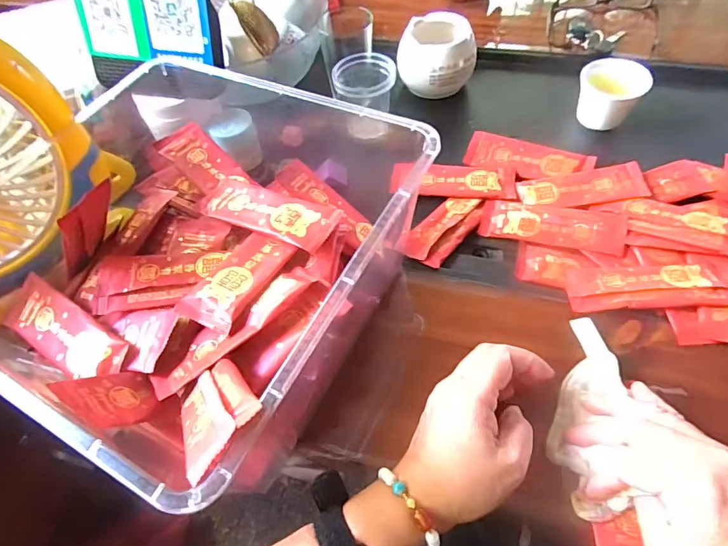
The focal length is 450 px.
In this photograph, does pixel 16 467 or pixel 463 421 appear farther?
pixel 16 467

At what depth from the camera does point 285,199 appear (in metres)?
0.396

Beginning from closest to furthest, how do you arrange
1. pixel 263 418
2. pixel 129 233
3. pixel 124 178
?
pixel 263 418
pixel 129 233
pixel 124 178

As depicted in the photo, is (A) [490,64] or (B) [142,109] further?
(A) [490,64]

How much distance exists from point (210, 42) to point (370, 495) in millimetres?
419

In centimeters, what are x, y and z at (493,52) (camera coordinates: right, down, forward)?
(18.6, -31.6, 66.2)

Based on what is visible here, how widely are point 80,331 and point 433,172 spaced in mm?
390

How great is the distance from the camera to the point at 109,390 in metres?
0.299

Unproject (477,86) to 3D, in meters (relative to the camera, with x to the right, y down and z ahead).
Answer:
(0.158, -0.260, 0.640)

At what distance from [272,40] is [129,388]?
435 millimetres

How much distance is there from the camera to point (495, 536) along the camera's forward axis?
0.430 meters

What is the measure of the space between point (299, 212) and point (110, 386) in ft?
0.628

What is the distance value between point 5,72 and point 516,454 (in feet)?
1.527

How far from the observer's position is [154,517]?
2.707 feet

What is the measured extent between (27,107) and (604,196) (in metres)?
0.540

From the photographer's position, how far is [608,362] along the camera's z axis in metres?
0.361

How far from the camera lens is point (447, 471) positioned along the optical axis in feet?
0.930

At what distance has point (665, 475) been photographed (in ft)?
0.904

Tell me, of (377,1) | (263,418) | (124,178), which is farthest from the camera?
(377,1)

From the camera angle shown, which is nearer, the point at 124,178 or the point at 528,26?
the point at 124,178

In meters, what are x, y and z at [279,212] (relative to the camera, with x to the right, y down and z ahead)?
(-0.072, -0.051, 0.381)

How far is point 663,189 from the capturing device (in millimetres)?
483

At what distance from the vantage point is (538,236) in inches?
18.26
